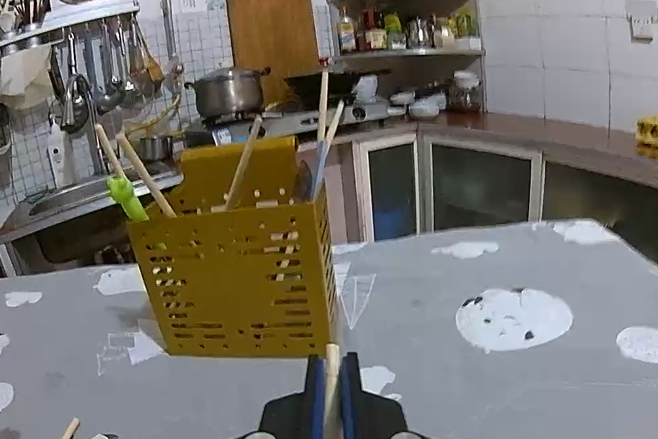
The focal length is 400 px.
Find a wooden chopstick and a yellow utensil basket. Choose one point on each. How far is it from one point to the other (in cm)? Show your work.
Wooden chopstick: pixel (246, 153), depth ≈ 28.3 cm
Yellow utensil basket: pixel (242, 280), depth ≈ 30.1 cm
Difference in the image plane ≈ 9.3 cm
Depth difference = 30.1 − 28.3 = 1.8 cm
Straight-line distance = √(difference in the image plane² + depth difference²) = √(9.3² + 1.8²) = 9.5 cm
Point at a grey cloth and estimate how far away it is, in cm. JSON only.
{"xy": [577, 392], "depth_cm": 24.3}
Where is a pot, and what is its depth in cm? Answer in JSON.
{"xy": [231, 91], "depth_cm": 126.5}
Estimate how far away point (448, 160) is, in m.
1.50
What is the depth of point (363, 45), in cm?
178.6
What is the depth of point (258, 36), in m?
1.59
